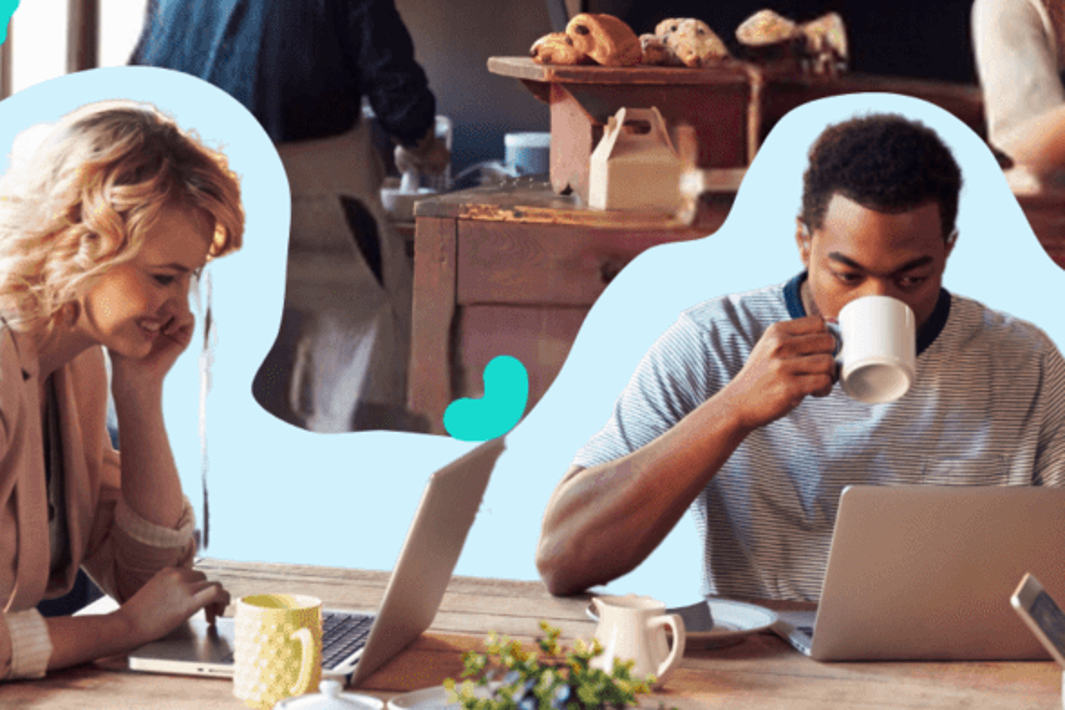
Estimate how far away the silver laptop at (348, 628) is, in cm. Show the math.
Edge pixels: (127, 667), (505, 439)
Real size ≈ 38.6 cm
Size in the image = √((505 − 127)² + (667 − 439)²) = 441 px
Focal length ≈ 2460 px
Distance from the camera = focal length × real size / size in the image = 2460 × 38.6 / 441 = 215.3 cm
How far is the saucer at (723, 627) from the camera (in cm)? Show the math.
Edge pixels: (684, 638), (778, 615)
Real size ≈ 9.2 cm
Size in the image = √((778 − 684)² + (638 − 615)²) = 97 px
Distance from the camera = focal length × real size / size in the image = 2460 × 9.2 / 97 = 233.3 cm
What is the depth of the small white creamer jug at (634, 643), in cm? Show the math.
Edge pixels: (594, 638), (686, 638)
Real size ≈ 8.0 cm
Size in the image = 686 − 594 = 92 px
Distance from the camera = focal length × real size / size in the image = 2460 × 8.0 / 92 = 213.9 cm
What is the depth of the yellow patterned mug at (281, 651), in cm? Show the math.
Edge pixels: (267, 593), (267, 709)
Real size ≈ 9.7 cm
Size in the image = 709 − 593 = 116 px
Distance from the camera = focal length × real size / size in the image = 2460 × 9.7 / 116 = 205.7 cm
